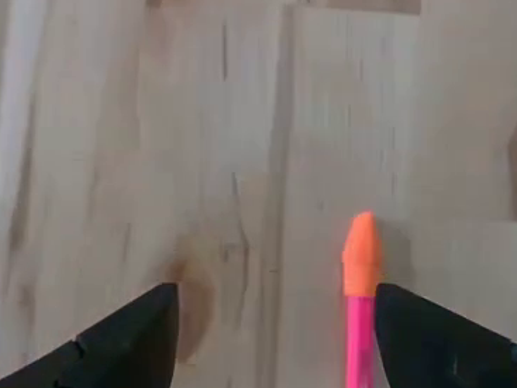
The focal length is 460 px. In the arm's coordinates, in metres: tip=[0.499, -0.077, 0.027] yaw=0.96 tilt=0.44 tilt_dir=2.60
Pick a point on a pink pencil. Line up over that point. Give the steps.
Pink pencil: pixel (361, 257)
Spot straight below the gripper: (281, 298)
Error right in the picture: about 0.024 m
Error up in the picture: about 0.012 m
Picture right, in the arm's axes = (cos(yaw), sin(yaw)) = (cos(0.96), sin(0.96)) = (0.574, 0.819)
Picture up, in the arm's axes = (-sin(yaw), cos(yaw)) = (-0.819, 0.574)
Move = error right * picture right + error up * picture up = 0.024 * (0.574, 0.819) + 0.012 * (-0.819, 0.574) = (0.004, 0.027) m
Goal = tip + move = (0.499, -0.077) + (0.004, 0.027) = (0.503, -0.050) m
Distance to move = sqrt(0.004^2 + 0.027^2) = 0.027 m
Lined up to begin with (within 0.02 m)? 0.027 >= 0.02, so no
